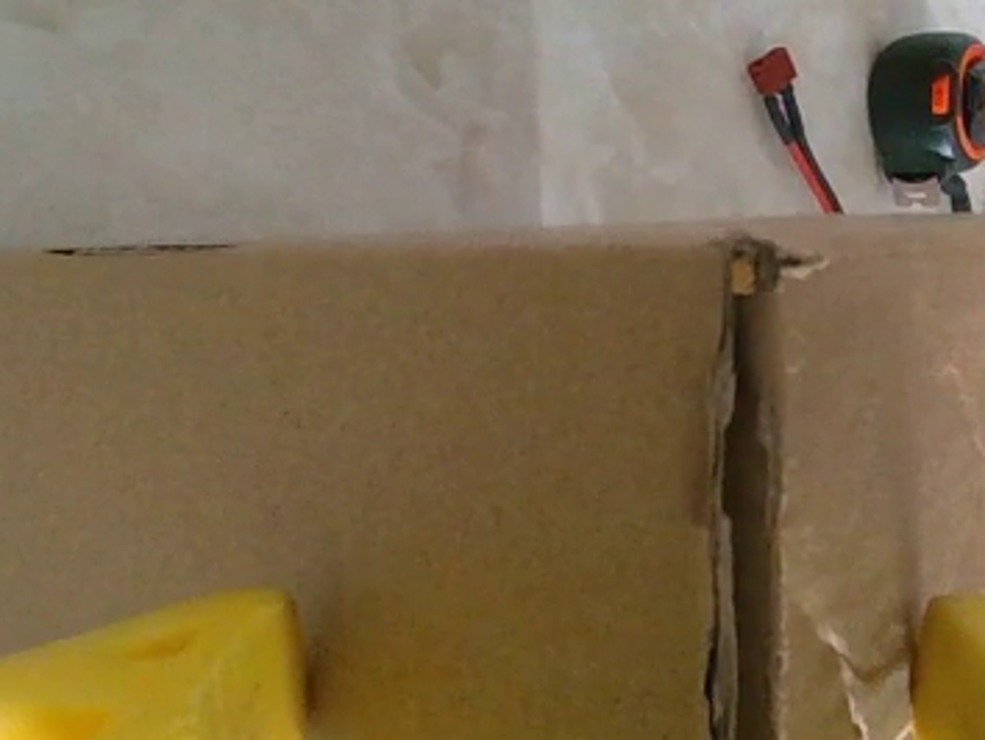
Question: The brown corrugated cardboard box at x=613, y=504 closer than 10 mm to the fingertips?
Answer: No

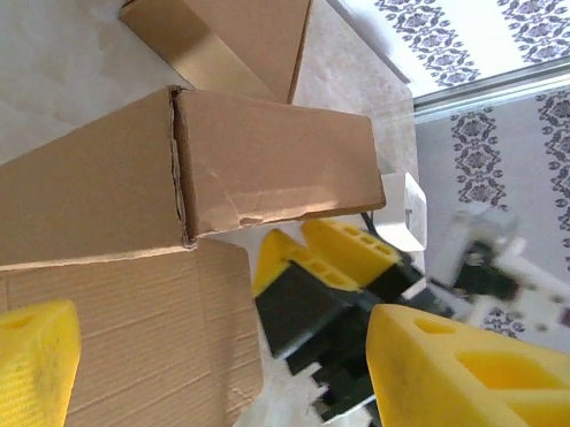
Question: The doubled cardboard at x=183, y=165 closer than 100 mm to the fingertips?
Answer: Yes

